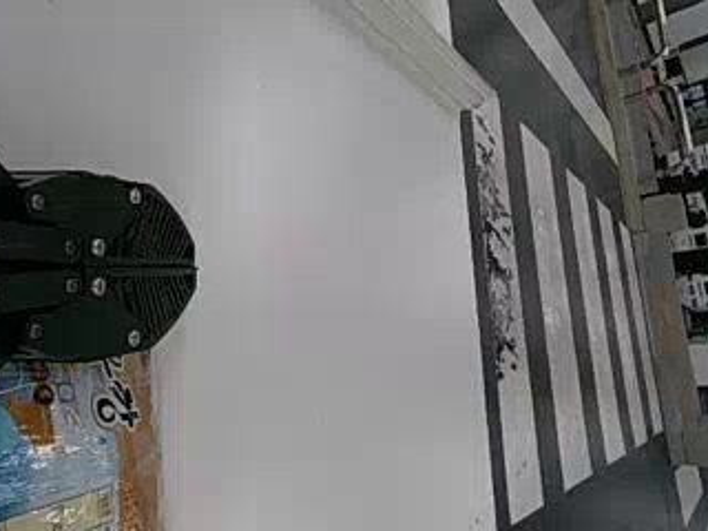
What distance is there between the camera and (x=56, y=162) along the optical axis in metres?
0.195

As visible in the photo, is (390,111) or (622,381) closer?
(390,111)

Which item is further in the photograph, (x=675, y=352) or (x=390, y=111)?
(x=675, y=352)

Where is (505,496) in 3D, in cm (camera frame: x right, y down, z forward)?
(65.9, 100.9, 210.0)

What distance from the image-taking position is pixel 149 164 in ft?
0.741

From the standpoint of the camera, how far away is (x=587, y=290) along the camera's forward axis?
372.3 centimetres

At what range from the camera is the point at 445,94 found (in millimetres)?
471

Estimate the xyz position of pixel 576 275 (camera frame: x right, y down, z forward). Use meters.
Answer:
(1.627, 0.073, 3.546)

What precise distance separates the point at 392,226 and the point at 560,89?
14.741ft

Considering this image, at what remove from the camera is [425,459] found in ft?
1.162

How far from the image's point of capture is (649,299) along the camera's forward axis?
18.598 feet

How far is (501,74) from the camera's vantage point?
3.036m

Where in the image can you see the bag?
(32, 441)

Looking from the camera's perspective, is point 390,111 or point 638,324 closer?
point 390,111

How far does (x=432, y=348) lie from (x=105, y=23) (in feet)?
0.996

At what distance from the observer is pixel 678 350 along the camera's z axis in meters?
6.051

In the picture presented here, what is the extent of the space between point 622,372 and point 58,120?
473.9cm

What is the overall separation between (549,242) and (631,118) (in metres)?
4.461
